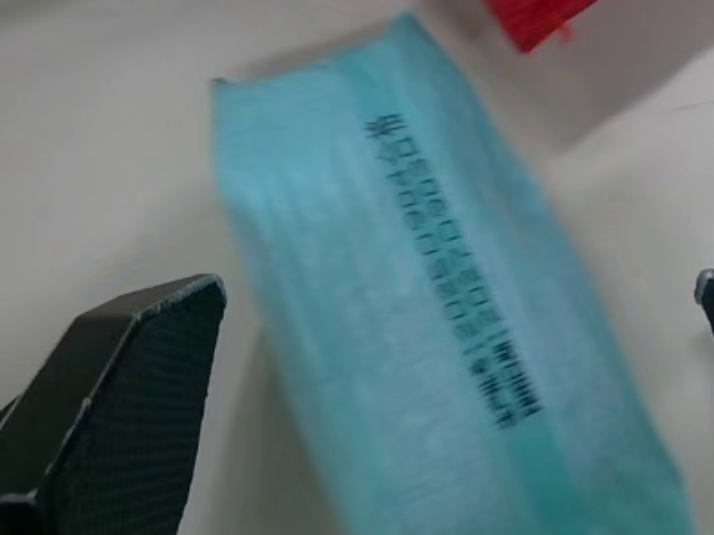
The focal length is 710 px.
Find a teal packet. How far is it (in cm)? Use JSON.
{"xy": [489, 456], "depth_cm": 9.1}
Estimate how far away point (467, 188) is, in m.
0.105
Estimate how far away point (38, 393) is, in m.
0.066
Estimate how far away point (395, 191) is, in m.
0.104
